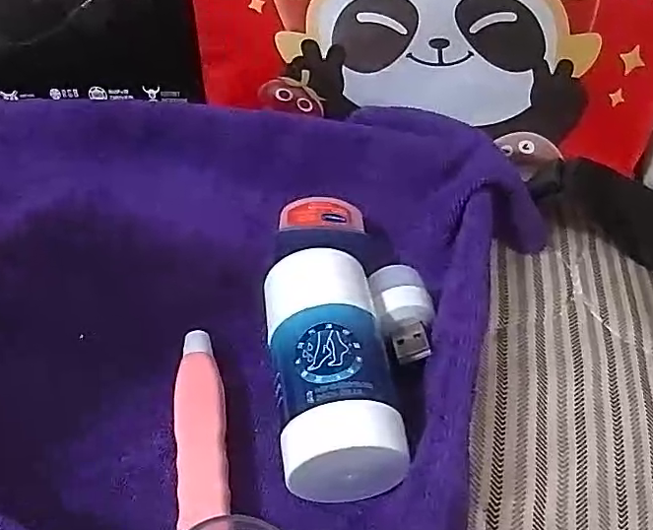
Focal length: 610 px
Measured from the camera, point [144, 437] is 18.6 centimeters away.
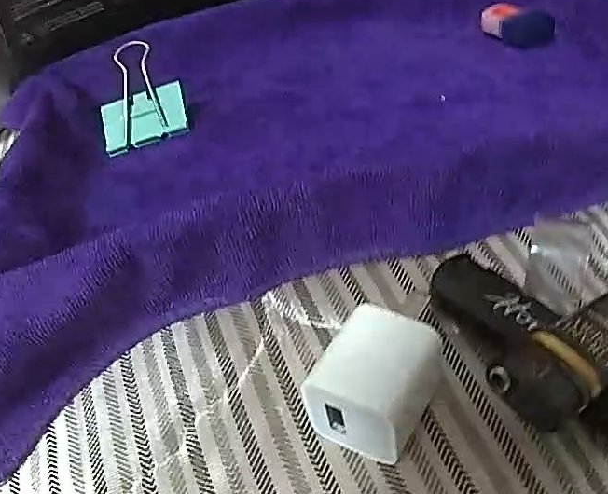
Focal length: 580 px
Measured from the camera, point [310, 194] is 17.3 centimeters away.
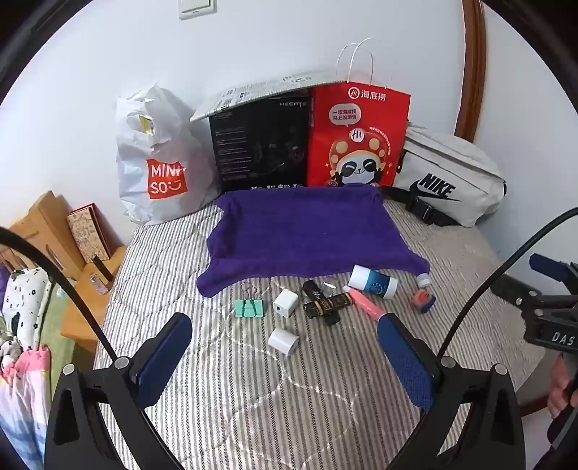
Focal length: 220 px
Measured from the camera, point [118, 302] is 32.4 centimeters away.
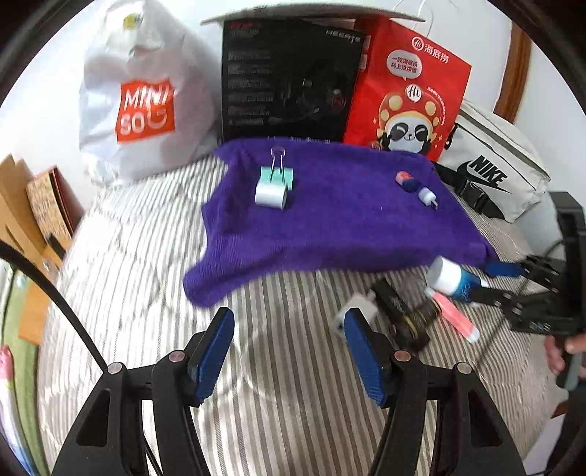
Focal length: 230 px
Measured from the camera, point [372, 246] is 19.2 centimeters away.
